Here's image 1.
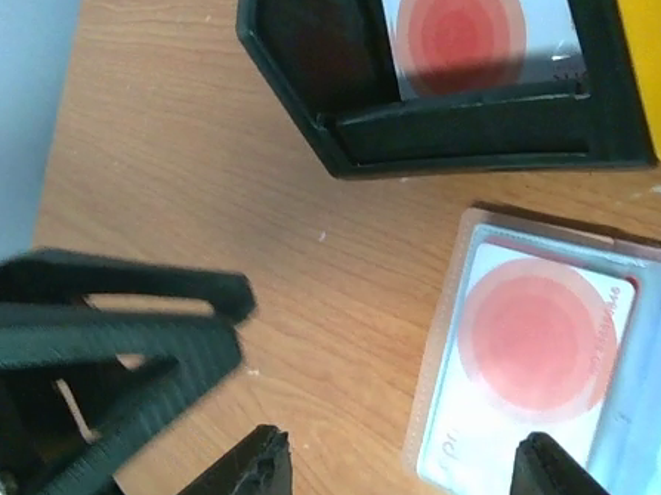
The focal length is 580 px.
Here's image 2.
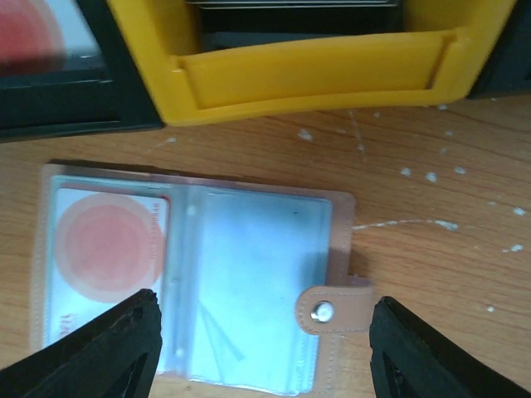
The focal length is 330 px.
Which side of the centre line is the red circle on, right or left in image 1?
right
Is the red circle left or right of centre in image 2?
left
